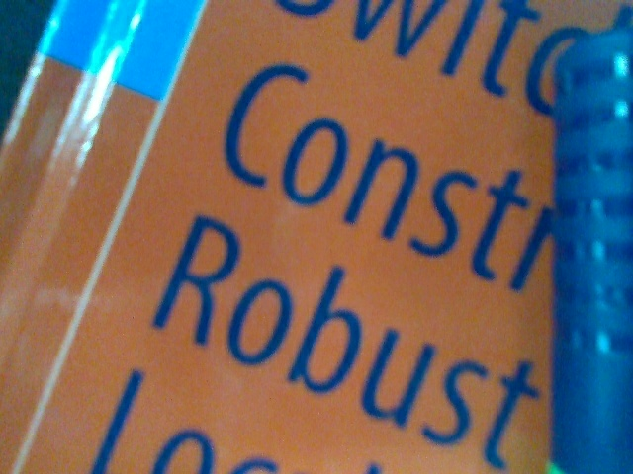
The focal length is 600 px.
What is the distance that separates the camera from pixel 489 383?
62mm

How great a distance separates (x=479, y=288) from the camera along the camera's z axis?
62 mm

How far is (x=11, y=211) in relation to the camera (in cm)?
6.2

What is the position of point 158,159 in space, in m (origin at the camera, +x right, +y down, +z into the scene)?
(-0.016, -0.008, 0.062)

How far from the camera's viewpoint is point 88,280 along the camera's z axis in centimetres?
6.2

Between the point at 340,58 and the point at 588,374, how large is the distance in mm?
38

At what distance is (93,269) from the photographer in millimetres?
62

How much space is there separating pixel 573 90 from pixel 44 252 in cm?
5.3

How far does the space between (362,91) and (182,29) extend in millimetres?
19

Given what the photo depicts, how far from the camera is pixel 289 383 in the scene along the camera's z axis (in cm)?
6.2

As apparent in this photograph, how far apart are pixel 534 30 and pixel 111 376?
2.19 inches

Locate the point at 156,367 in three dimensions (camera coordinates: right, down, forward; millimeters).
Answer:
(-17, 13, 62)

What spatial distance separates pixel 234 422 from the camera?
0.06m

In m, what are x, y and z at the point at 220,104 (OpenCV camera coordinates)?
(-0.010, -0.014, 0.061)

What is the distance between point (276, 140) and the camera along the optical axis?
61 millimetres

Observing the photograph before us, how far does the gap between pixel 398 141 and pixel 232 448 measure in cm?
3.6

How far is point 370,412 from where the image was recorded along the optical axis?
2.44 inches
